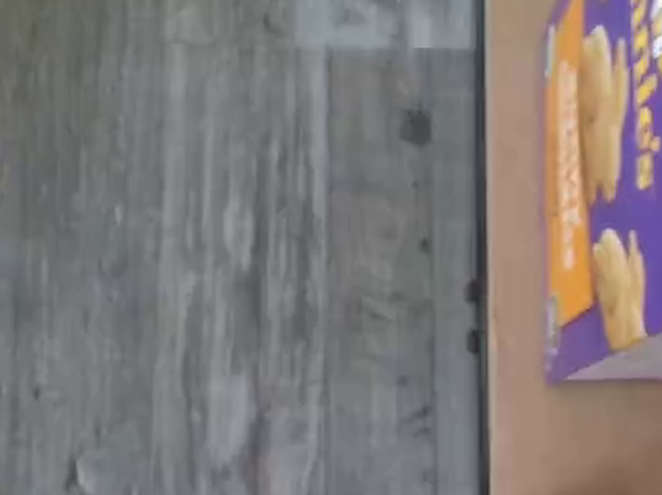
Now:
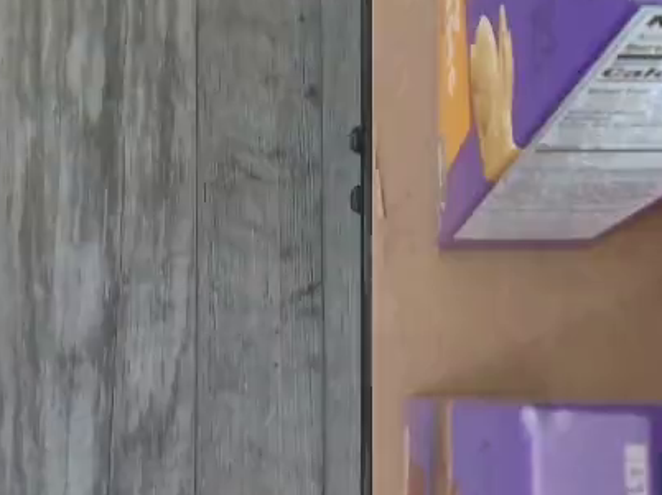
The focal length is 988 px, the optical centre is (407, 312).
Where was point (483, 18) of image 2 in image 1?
[609, 230]
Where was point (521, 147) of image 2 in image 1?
[650, 335]
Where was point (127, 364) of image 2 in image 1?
[269, 478]
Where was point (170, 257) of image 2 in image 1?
[305, 386]
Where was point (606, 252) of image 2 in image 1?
out of view
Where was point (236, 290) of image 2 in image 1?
[360, 414]
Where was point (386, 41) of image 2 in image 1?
[499, 215]
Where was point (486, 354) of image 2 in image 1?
[588, 475]
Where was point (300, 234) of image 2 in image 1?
[414, 365]
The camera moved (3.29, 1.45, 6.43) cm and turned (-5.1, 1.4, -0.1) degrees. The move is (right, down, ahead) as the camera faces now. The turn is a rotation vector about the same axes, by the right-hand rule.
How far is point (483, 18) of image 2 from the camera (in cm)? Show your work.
Same point in image 1: (609, 230)
Lens distortion: small
Corrected for the turn = (609, 230) rotated by (5.1, -1.4, 0.1) degrees = (586, 141)
Disparity in y = 141 - 18 = 123 px
Pixels from centre = 141 - 312 = -171 px
Depth = (focal length * move down - pixels from centre * move ahead) / disparity = (988 * 1.45 - (-171) * 6.43) / 123 = (1432.6 - (-1099.53)) / 123 = 2532.13 / 123 = 20.6 cm
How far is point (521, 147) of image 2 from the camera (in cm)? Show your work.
Same point in image 1: (650, 335)
Lens distortion: small
Corrected for the turn = (650, 335) rotated by (5.1, -1.4, 0.1) degrees = (625, 247)
Disparity in x = 625 - 521 = 104 px
Pixels from centre = 625 - 407 = 218 px
Depth = (focal length * move right - pixels from centre * move ahead) / disparity = (988 * 3.29 - 218 * 6.43) / 104 = (3250.52 - 1401.74) / 104 = 1848.78 / 104 = 17.8 cm
